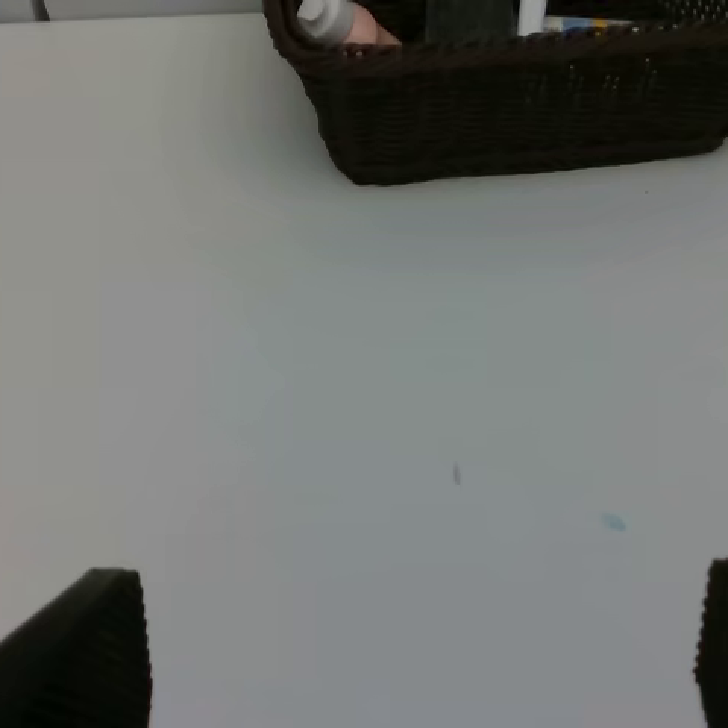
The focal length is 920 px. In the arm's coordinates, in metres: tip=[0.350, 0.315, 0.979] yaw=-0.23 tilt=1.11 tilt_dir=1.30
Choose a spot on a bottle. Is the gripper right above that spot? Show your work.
Bottle: pixel (345, 23)
Where the gripper would land: below the image
Gap right in the image ≈ -0.016 m
Gap up in the image ≈ 0.337 m
Image right, in the arm's axes = (cos(yaw), sin(yaw)) = (cos(-0.23), sin(-0.23)) = (0.974, -0.228)
Image up, in the arm's axes = (-sin(yaw), cos(yaw)) = (0.228, 0.974)
Move = gap right · image right + gap up · image up = -0.016 · (0.974, -0.228) + 0.337 · (0.228, 0.974) = (0.061, 0.332) m
Goal = tip + move = (0.350, 0.315) + (0.061, 0.332) = (0.411, 0.647) m
Distance to move = √(0.061² + 0.332²) = 0.338 m
Lined up (within 0.02 m)? 0.338 ≥ 0.02, so no
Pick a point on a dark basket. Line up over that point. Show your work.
Dark basket: pixel (657, 87)
Where the gripper would land: below the image
Gap right in the image ≈ 0.139 m
Gap up in the image ≈ 0.345 m
Image right, in the arm's axes = (cos(yaw), sin(yaw)) = (cos(-0.23), sin(-0.23)) = (0.974, -0.228)
Image up, in the arm's axes = (-sin(yaw), cos(yaw)) = (0.228, 0.974)
Move = gap right · image right + gap up · image up = 0.139 · (0.974, -0.228) + 0.345 · (0.228, 0.974) = (0.214, 0.304) m
Goal = tip + move = (0.350, 0.315) + (0.214, 0.304) = (0.564, 0.619) m
Distance to move = √(0.214² + 0.304²) = 0.372 m
Lined up before the move (within 0.02 m)? 0.372 ≥ 0.02, so no
